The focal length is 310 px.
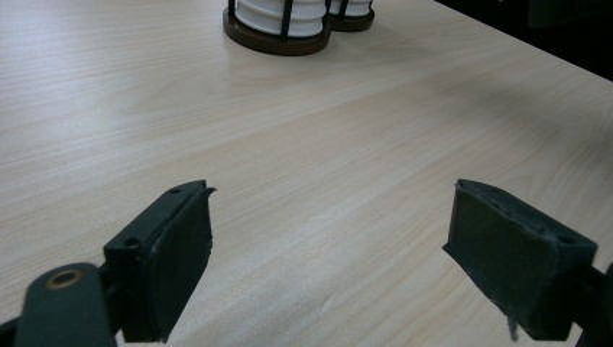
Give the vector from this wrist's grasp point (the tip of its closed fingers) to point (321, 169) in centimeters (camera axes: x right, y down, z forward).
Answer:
(0.0, -1.0, 7.8)

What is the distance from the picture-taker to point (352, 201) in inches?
7.00

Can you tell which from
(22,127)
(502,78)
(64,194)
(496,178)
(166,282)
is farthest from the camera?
(502,78)

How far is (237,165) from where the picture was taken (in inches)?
7.16

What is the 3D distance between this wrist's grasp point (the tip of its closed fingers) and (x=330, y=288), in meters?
0.051

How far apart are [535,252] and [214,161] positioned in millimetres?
155

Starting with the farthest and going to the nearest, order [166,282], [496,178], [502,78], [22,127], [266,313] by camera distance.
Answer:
1. [502,78]
2. [496,178]
3. [22,127]
4. [266,313]
5. [166,282]

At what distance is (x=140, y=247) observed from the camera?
6.0 cm

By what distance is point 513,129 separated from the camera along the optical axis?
26.7cm

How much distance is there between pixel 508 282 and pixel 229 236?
113 millimetres

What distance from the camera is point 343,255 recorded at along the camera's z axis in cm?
15.3

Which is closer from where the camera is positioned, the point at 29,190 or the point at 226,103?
the point at 29,190

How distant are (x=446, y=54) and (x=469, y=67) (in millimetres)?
31

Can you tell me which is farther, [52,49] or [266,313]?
[52,49]

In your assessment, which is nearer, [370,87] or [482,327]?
[482,327]

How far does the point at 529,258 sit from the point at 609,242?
0.611 feet

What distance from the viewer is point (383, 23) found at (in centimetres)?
39.5

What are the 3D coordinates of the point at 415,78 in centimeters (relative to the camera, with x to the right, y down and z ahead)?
(10.5, -9.2, 30.1)

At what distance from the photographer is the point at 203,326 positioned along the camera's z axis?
0.120 metres

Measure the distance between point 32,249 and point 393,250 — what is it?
161 mm

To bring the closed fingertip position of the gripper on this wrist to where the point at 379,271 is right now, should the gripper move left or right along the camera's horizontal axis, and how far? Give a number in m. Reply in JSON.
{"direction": "right", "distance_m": 0.025}

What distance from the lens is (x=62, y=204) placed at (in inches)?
5.70

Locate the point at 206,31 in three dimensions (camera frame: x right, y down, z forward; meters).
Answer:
(-0.095, -0.135, 0.296)

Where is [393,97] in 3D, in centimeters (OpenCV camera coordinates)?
(7.5, -6.5, 26.9)

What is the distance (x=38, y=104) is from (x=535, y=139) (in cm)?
36.3

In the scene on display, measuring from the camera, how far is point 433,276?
0.501 ft

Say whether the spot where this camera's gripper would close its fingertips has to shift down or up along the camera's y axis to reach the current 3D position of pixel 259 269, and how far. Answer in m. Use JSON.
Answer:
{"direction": "down", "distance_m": 0.035}
